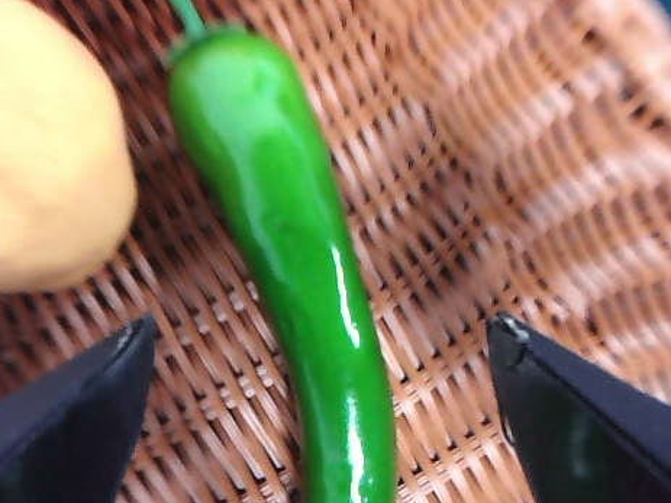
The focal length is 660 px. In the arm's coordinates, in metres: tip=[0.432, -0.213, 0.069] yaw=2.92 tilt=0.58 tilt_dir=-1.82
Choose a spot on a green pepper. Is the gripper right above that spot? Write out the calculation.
Green pepper: at (292, 292)
Spot straight below the gripper: (322, 338)
Error right in the picture ≈ -0.007 m
Error up in the picture ≈ 0.011 m
Picture right, in the arm's axes = (cos(yaw), sin(yaw)) = (cos(2.92), sin(2.92)) = (-0.976, 0.220)
Picture up, in the arm's axes = (-sin(yaw), cos(yaw)) = (-0.220, -0.976)
Move = error right × picture right + error up × picture up = -0.007 × (-0.976, 0.220) + 0.011 × (-0.220, -0.976) = (0.004, -0.012) m
Goal = tip + move = (0.432, -0.213) + (0.004, -0.012) = (0.436, -0.225) m
Distance to move = √(0.004² + (-0.012)²) = 0.013 m
Lined up (within 0.02 m)? 0.013 < 0.02, so yes
